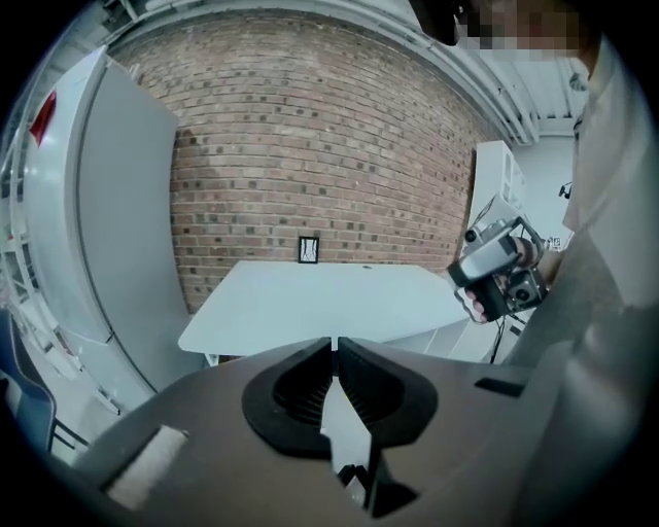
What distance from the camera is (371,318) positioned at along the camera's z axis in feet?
1.543

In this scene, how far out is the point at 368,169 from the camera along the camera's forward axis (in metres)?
0.828

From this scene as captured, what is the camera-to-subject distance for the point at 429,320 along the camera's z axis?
479 mm

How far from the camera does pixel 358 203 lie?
2.897ft

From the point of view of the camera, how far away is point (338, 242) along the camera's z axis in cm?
93.0

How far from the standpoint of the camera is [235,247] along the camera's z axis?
77.0cm

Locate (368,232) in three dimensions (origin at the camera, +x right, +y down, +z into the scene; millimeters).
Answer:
(227, -188, 964)

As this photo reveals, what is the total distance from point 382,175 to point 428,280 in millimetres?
701

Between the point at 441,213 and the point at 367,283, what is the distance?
95.2cm

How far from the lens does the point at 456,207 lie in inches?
44.42

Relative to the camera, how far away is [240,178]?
0.666 m

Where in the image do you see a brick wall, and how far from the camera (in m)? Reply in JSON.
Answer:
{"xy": [309, 144], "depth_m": 0.700}

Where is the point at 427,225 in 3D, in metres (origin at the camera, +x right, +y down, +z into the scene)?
(0.744, -0.279, 1.090)

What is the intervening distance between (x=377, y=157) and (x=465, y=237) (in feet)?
2.825

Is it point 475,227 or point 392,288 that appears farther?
point 392,288

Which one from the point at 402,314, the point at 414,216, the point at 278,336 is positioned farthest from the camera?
the point at 414,216

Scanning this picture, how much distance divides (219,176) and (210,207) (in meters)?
0.166

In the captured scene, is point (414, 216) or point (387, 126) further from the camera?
point (414, 216)
